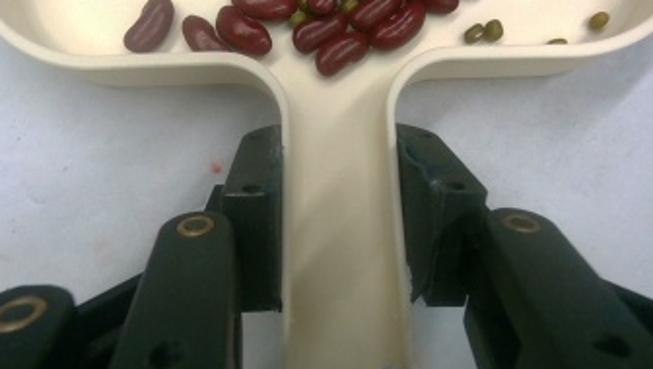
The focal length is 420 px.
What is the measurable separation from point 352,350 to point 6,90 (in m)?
0.116

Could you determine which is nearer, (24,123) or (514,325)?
(514,325)

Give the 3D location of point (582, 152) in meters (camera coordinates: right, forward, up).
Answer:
(0.068, 0.114, 0.009)

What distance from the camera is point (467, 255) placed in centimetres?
7.9

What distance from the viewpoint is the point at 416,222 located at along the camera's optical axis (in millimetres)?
85

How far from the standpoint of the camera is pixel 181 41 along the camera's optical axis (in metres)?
0.108

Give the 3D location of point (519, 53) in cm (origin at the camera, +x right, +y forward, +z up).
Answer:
(4.2, 9.3, 2.9)

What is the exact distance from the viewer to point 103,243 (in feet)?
0.358

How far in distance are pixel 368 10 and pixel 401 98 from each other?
0.91 inches

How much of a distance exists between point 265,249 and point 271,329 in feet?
0.096

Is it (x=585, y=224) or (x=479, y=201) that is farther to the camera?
(x=585, y=224)

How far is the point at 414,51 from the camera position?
0.109 m

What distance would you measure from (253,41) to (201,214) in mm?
50

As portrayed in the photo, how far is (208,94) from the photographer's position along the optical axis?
0.368 feet

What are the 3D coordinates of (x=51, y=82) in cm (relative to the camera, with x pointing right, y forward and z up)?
(-7.7, 11.5, 2.8)

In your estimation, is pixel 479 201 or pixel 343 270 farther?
pixel 343 270

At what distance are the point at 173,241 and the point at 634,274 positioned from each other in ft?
0.372

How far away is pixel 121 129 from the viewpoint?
114 millimetres

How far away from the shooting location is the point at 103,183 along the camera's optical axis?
0.111m

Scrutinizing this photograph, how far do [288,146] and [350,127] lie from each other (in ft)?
0.059

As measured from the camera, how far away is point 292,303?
0.319 feet
